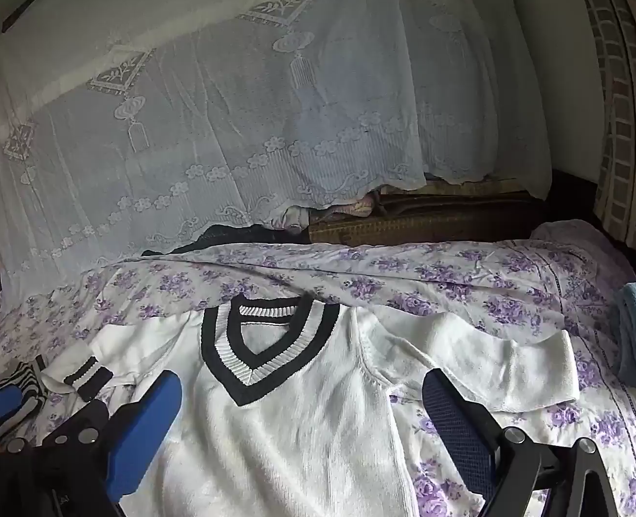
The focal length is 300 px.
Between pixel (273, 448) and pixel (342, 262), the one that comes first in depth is pixel (273, 448).
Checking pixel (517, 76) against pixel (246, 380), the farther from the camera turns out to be pixel (517, 76).
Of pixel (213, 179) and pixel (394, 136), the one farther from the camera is pixel (213, 179).
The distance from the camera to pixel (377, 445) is 25.3cm.
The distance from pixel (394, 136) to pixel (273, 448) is 65.3cm.
